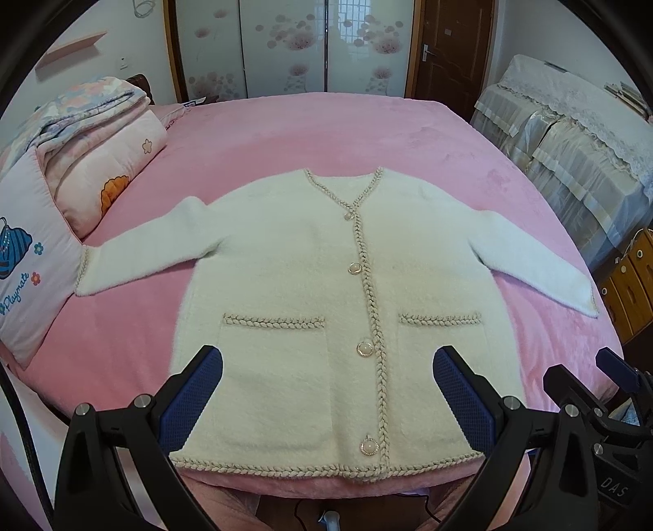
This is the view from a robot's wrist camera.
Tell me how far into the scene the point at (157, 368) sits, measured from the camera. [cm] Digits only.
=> 30.6
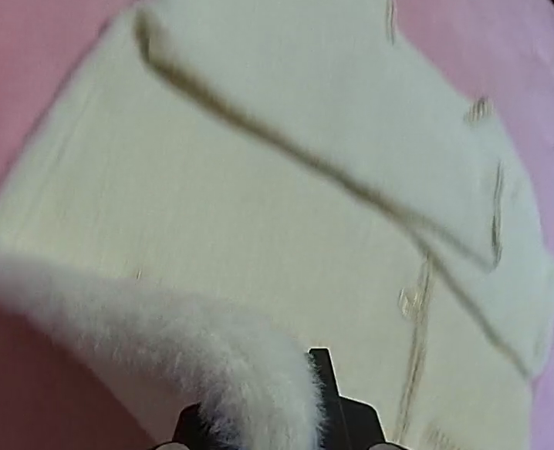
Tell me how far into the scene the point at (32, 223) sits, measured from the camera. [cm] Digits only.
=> 20.0
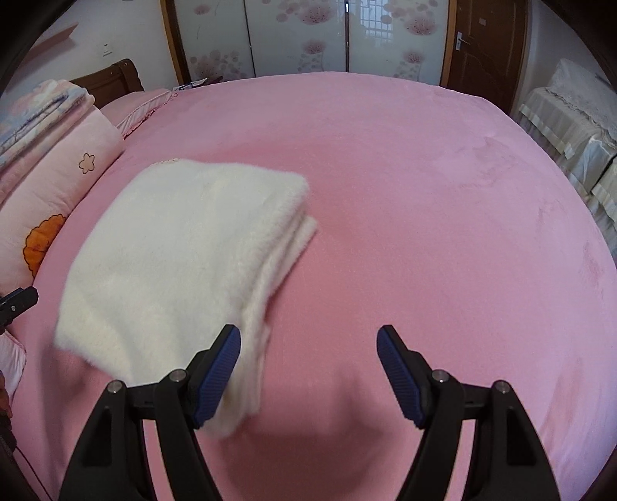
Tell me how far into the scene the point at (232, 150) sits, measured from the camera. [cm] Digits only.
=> 41.6
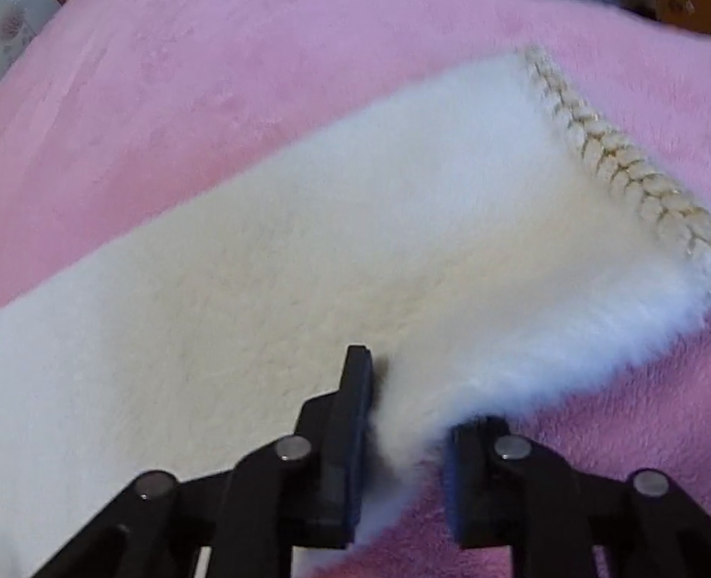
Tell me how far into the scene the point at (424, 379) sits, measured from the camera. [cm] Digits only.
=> 11.0
